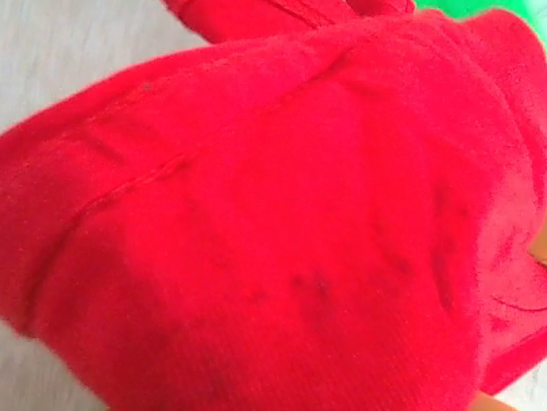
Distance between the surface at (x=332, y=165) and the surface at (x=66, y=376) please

About 20.7 centimetres

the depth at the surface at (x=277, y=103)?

About 7.9 centimetres

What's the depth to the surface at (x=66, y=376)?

About 23.9 centimetres

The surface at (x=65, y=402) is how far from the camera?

About 23.6 centimetres

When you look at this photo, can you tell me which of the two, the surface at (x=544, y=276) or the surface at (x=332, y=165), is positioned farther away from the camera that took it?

The surface at (x=544, y=276)

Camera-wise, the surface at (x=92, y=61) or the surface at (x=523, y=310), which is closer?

The surface at (x=523, y=310)

